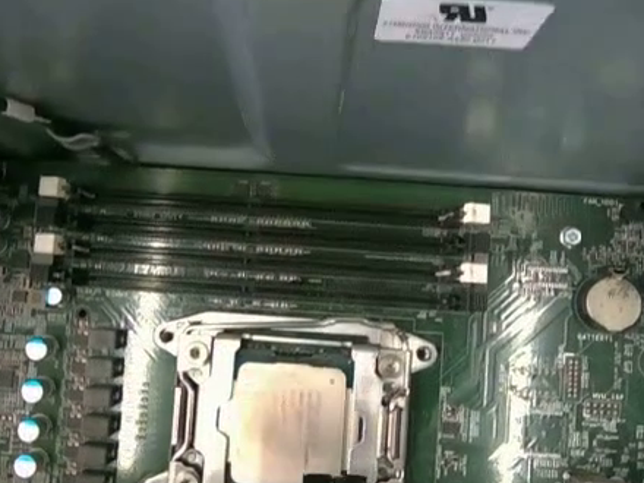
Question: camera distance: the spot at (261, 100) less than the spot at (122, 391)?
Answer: Yes.

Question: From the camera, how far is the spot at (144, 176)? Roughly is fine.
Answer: Roughly 22 cm.

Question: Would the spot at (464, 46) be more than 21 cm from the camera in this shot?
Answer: No.

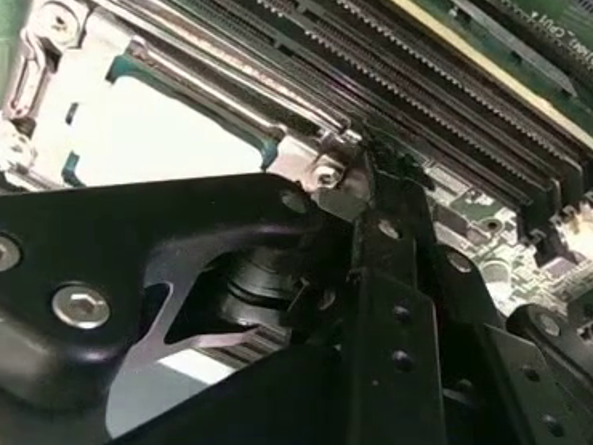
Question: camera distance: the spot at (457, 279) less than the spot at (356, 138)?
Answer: Yes.

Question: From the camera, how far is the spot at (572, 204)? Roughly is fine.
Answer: Roughly 14 cm.

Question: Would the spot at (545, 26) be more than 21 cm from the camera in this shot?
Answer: No.

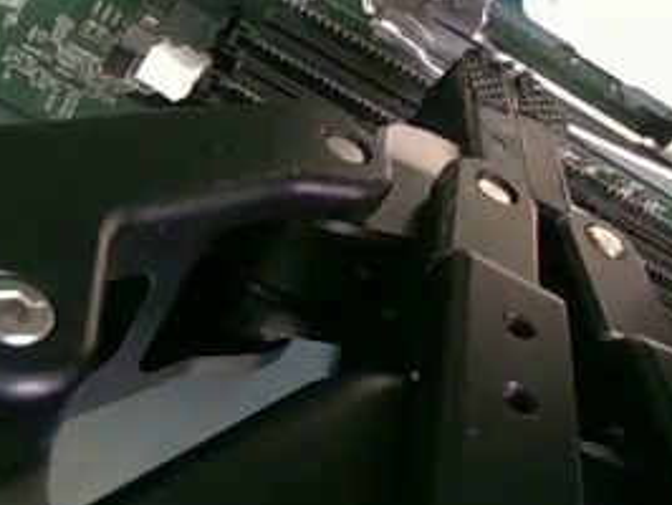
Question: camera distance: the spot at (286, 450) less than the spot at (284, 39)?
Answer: Yes.

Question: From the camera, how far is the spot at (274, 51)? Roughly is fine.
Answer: Roughly 17 cm.

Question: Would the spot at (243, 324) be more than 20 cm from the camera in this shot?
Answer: No.

